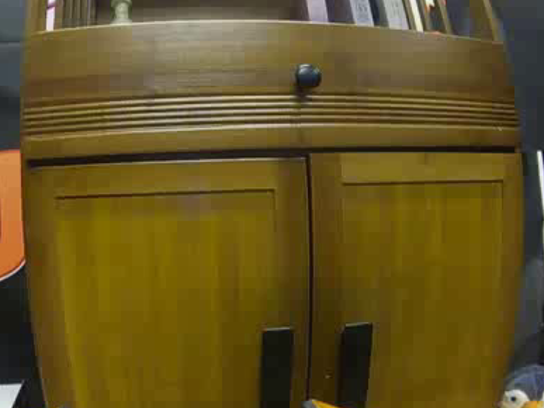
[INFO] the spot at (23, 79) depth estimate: 36.3 centimeters
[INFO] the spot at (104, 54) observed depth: 38.3 centimeters
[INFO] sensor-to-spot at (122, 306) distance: 38.8 centimeters
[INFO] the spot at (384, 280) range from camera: 45.1 centimeters
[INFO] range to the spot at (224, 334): 41.0 centimeters
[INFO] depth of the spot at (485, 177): 46.4 centimeters
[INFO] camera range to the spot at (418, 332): 46.4 centimeters
